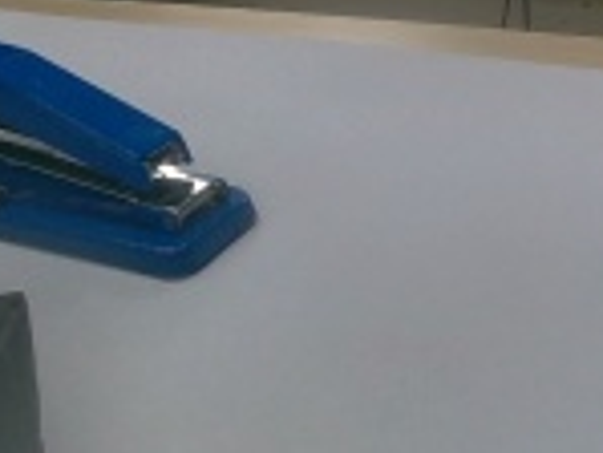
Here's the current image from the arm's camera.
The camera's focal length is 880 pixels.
How far from the camera would you say the spot at pixel x=402, y=317 is (centimetres)?

about 26.3 cm

Which sits closer to the camera, the spot at pixel x=14, y=103 or the spot at pixel x=362, y=382, in this frame?

the spot at pixel x=362, y=382

Need the camera-distance difference: the spot at pixel x=26, y=78 minus the spot at pixel x=515, y=305. In centimetres, please.

about 5.5 cm

Camera distance of the spot at pixel x=556, y=58 (centimetres)?

about 48.9 cm

